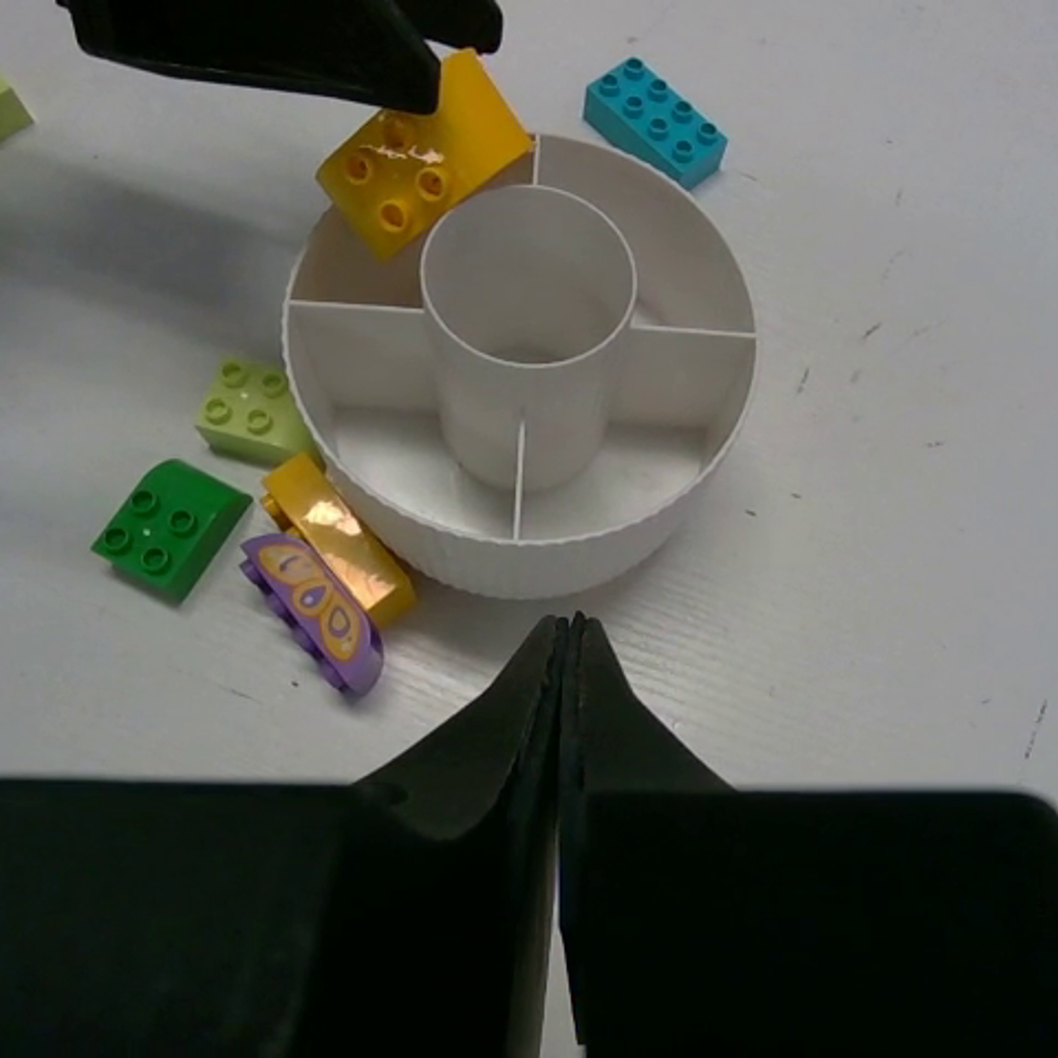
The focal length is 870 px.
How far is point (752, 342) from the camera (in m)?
0.28
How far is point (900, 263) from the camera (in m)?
0.41
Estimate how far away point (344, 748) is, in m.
0.31
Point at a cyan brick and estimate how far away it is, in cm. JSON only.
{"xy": [655, 120], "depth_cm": 39.2}
